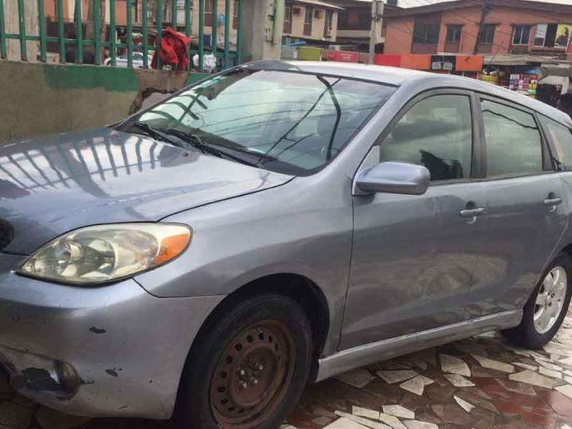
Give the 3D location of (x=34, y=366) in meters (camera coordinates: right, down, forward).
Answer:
(-0.87, 0.53, 2.19)

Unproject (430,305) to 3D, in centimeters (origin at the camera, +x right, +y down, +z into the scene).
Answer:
(74, 47, 334)

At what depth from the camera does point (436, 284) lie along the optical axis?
10.8 ft

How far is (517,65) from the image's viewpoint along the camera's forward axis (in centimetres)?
3960

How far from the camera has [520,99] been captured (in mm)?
4122

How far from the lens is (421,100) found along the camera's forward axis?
3328mm

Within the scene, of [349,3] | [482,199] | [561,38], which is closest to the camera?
[482,199]

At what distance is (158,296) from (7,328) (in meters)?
0.52

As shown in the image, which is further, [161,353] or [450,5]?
[450,5]

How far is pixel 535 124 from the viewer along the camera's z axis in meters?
4.21

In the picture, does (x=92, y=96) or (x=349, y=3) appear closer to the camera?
(x=92, y=96)

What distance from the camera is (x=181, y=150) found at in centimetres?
301

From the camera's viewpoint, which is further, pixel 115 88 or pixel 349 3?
pixel 349 3

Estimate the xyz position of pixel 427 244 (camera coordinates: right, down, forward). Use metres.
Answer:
(0.68, 0.15, 3.16)

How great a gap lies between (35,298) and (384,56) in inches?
1849

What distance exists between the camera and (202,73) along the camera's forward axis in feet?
19.0

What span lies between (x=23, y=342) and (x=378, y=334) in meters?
1.65

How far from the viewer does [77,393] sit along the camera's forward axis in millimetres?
2166

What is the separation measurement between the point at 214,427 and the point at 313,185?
105 centimetres

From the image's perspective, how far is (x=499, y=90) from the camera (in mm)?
3982

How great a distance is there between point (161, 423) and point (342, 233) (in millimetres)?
1106

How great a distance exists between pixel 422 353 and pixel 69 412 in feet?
8.34

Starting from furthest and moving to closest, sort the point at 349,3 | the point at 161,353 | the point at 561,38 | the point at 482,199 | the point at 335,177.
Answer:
the point at 349,3 > the point at 561,38 > the point at 482,199 > the point at 335,177 > the point at 161,353
